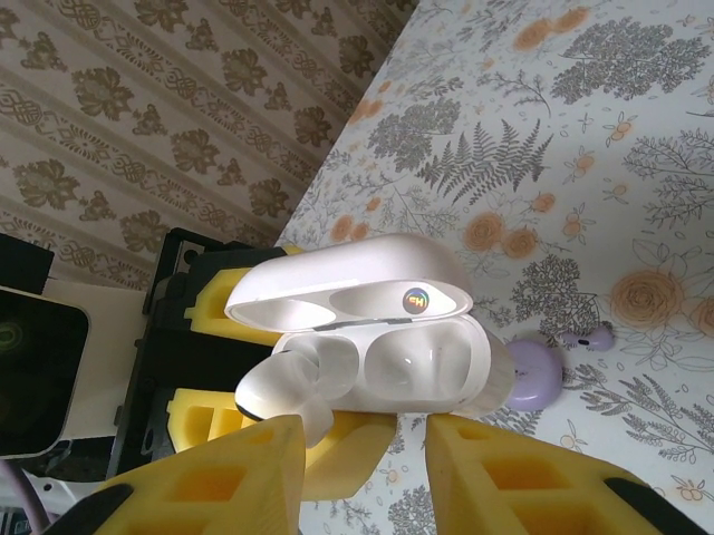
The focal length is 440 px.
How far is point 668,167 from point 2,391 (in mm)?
383

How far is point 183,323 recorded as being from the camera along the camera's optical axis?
14.1cm

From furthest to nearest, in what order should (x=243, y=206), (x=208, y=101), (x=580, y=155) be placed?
(x=243, y=206) → (x=208, y=101) → (x=580, y=155)

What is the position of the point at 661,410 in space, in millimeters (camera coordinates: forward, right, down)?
(247, 173, 82)

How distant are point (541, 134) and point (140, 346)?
376mm

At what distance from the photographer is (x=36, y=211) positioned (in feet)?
1.872

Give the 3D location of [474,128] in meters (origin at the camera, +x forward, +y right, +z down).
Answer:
(0.464, 0.122, -0.148)

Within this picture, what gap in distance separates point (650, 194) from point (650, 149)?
0.128 feet

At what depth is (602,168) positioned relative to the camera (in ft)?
1.108

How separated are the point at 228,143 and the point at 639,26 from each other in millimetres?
538

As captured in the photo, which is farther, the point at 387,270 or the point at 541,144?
the point at 541,144

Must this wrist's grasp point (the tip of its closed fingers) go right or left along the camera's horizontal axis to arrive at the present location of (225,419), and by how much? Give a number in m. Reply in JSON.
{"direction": "left", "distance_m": 0.039}

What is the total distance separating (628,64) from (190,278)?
0.397m

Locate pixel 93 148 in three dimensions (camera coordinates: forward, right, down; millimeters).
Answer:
(584, -361, -160)

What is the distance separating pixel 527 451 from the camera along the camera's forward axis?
7.1cm

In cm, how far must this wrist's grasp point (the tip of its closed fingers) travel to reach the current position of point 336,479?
2.1

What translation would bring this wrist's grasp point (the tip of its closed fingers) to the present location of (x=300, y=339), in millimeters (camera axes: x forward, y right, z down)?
(12, -15, -18)

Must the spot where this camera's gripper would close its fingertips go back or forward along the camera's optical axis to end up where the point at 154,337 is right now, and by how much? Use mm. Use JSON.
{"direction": "forward", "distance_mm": 49}

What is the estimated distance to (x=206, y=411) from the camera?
0.127 metres

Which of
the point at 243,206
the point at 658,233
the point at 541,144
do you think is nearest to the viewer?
the point at 658,233

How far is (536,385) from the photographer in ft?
0.928

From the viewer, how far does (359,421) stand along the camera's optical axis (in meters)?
0.102

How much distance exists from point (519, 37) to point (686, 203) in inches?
11.42

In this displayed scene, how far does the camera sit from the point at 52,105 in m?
0.548

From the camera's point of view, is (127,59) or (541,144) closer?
(541,144)

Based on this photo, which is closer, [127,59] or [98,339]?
[98,339]

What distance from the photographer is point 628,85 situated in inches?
13.93
